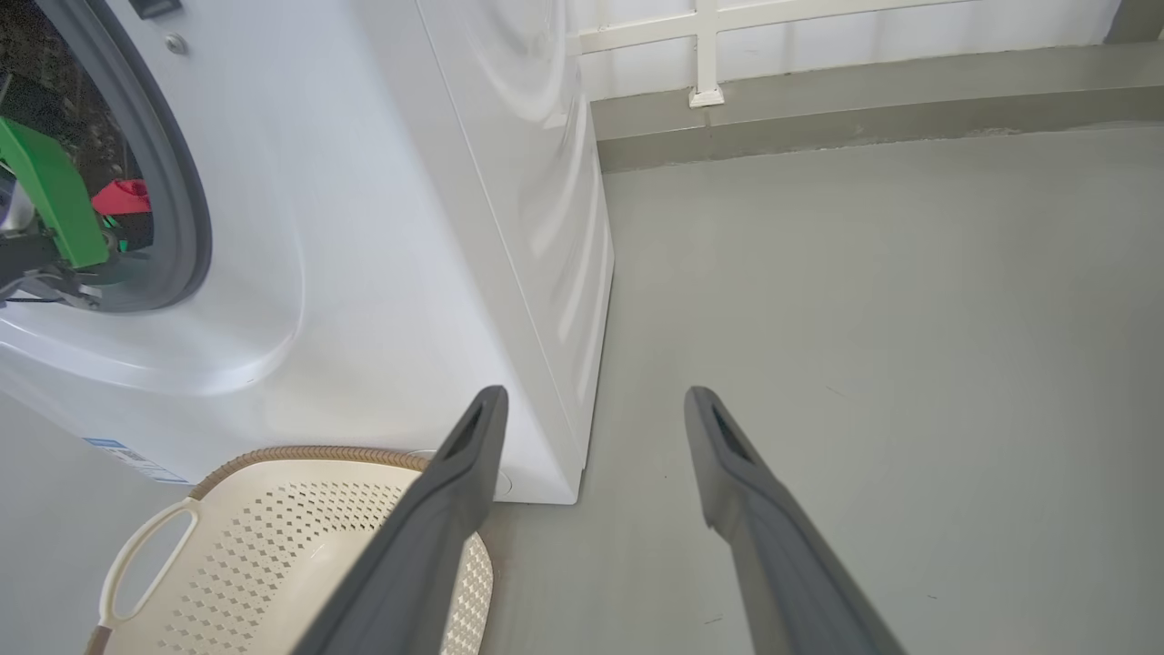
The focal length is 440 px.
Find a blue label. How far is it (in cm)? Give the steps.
Pixel: (128, 458)
Edge pixels: (94, 437), (176, 483)
Size in the image = sqrt((176 - 94)^2 + (483 - 437)^2) = 94 px
Actual size: about 10.8 cm
Depth = focal length * actual size / size in the image = 440 * 10.8 / 94 = 50.6 cm
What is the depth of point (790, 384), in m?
0.516
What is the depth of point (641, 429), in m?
0.513
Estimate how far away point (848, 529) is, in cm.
39.7
